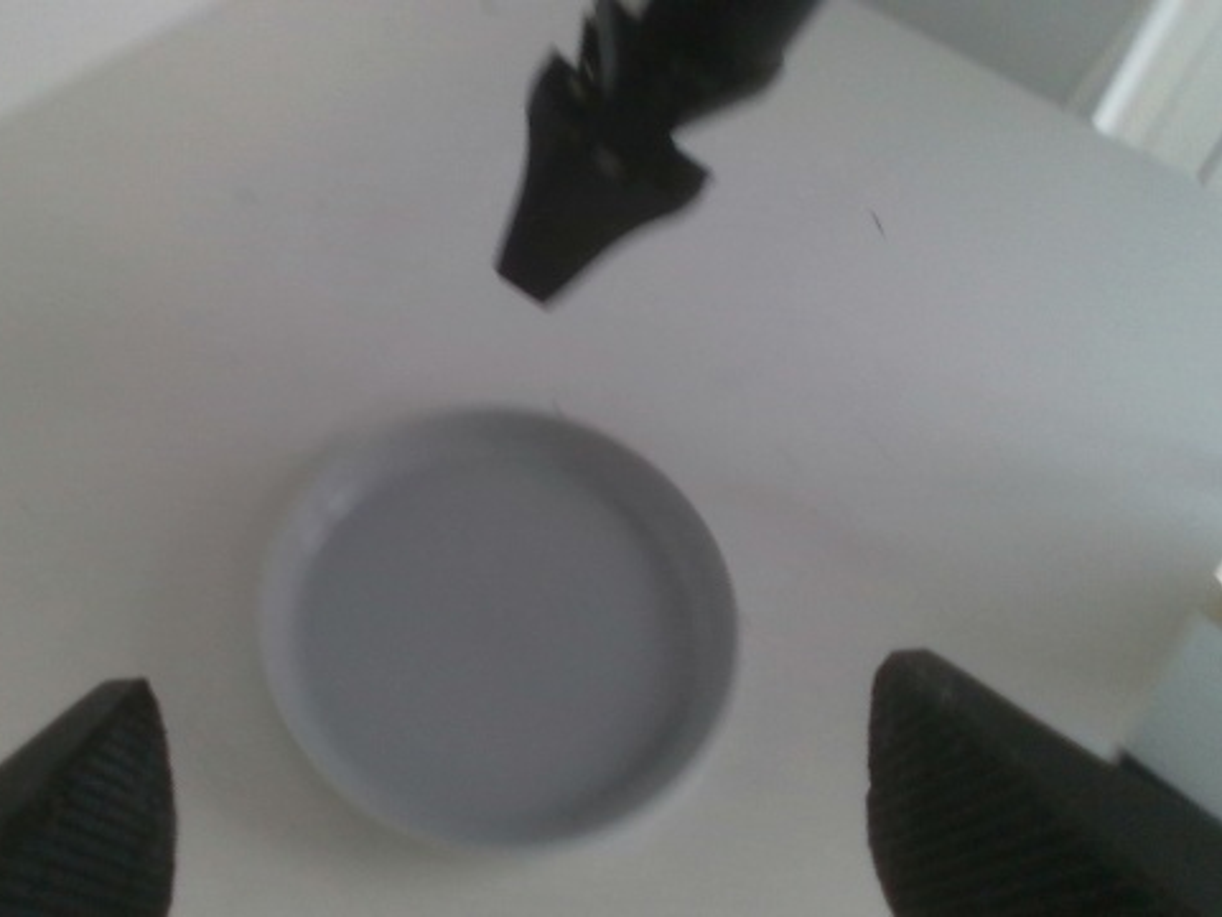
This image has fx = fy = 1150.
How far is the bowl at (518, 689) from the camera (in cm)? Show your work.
Actual span ≈ 18.6 cm
Opposite edges: (263, 629), (734, 629)
Apparent span = 734 − 263 = 471 px
Distance = focal length × actual span ÷ apparent span = 1150 × 18.6 ÷ 471 = 45.4 cm
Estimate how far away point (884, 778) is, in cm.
11.4
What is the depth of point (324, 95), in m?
0.717
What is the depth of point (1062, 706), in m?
0.473
